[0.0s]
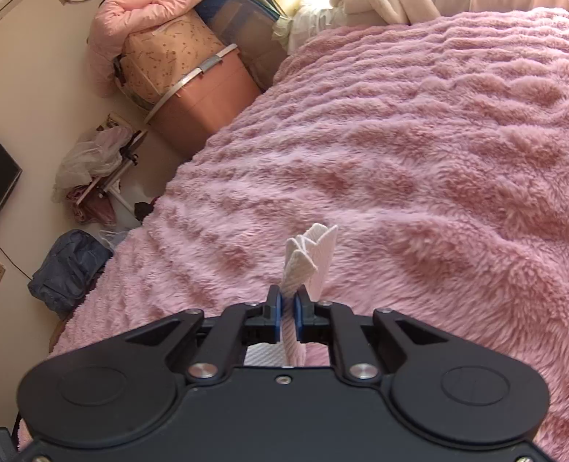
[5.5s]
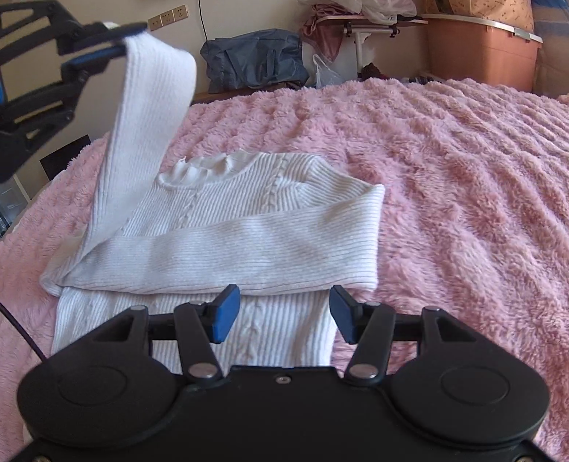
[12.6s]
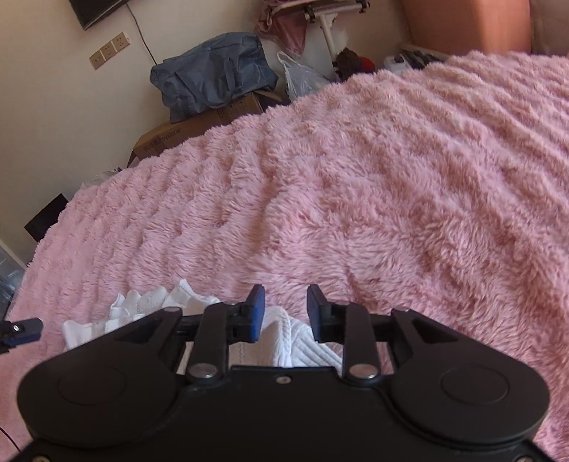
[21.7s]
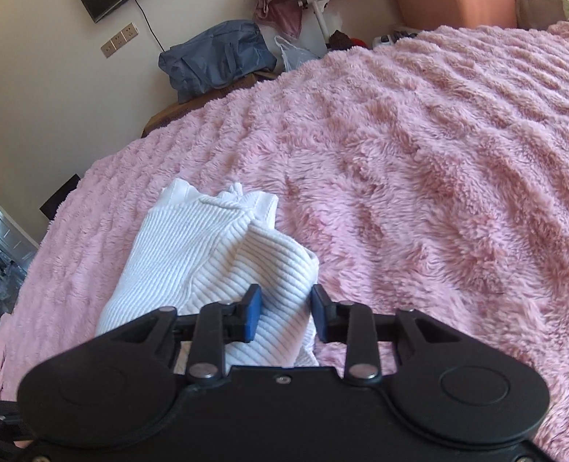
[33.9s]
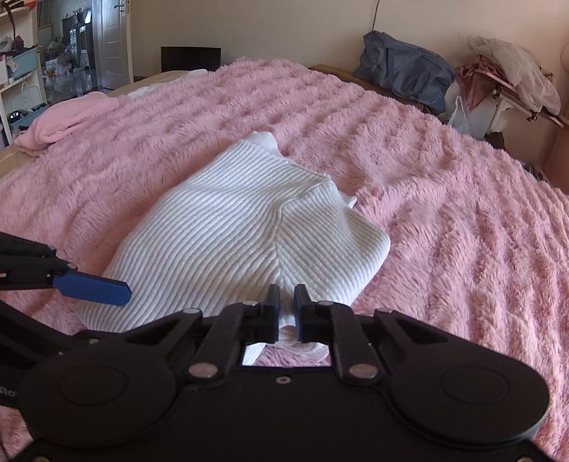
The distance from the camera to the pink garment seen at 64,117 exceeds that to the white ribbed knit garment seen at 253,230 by 21.3cm.
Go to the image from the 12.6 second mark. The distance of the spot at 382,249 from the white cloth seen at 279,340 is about 11.0cm.
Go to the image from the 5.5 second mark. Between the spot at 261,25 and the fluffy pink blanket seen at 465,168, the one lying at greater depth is the spot at 261,25.
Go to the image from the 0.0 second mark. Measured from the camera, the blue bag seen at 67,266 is 110.1cm away.
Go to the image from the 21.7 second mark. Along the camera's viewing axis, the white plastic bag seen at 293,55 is 111.0cm out.
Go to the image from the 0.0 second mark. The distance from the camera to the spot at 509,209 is 15.2cm.
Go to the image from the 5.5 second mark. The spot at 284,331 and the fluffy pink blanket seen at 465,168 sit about 28.7cm from each other.
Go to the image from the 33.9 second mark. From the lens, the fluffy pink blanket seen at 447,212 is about 33.6cm away.
